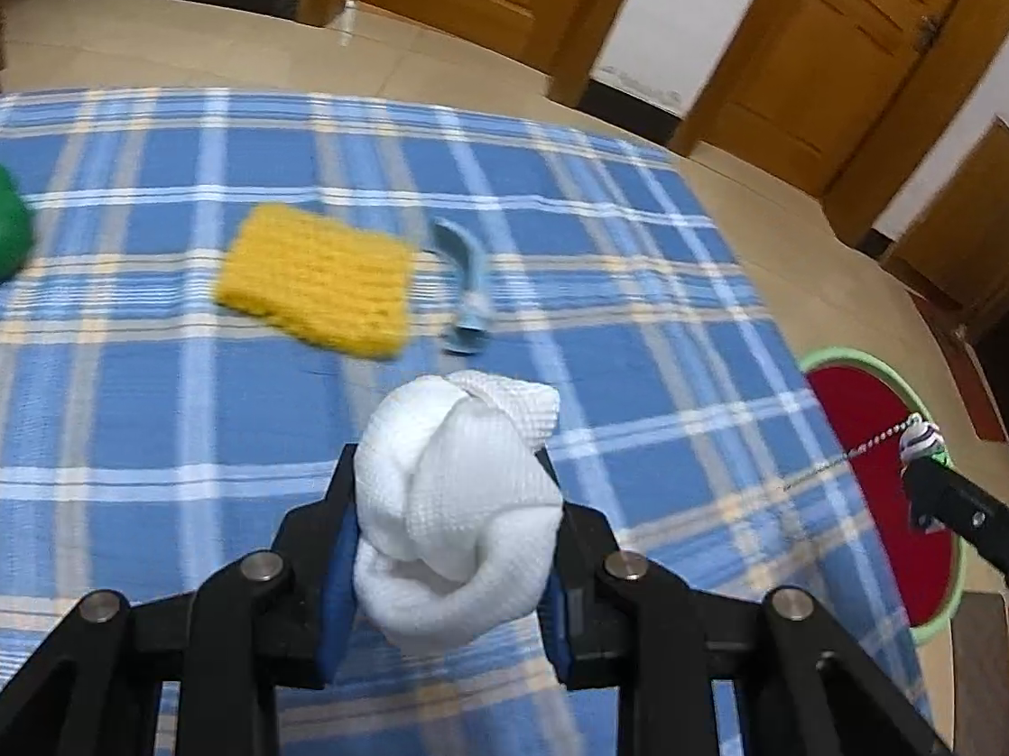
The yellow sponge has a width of 8 cm.
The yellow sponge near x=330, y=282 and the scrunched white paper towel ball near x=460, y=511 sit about 16 cm from each other.
